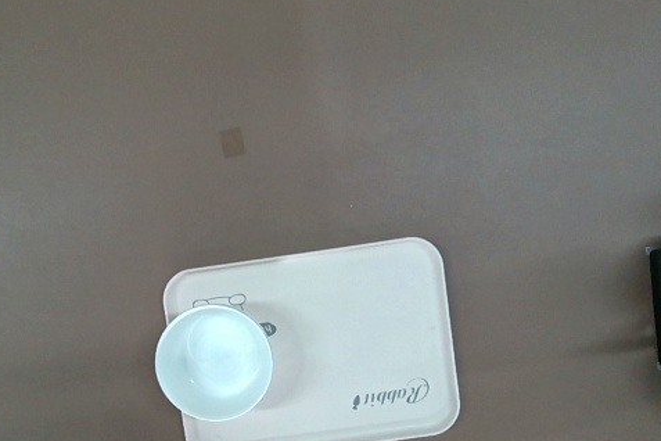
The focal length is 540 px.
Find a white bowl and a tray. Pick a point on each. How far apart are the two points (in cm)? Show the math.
White bowl: pixel (214, 362), depth ~ 58.1 cm
Tray: pixel (356, 316), depth ~ 58.6 cm
Gap in the image plane ~ 16.2 cm
Depth gap = 58.6 - 58.1 = 0.5 cm
Total distance = sqrt(gap in the image plane**2 + depth gap**2) = sqrt(16.2**2 + 0.5**2) = 16.2 cm
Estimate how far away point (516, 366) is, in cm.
58.8
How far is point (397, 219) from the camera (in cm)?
57.9
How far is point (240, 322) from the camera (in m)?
0.563
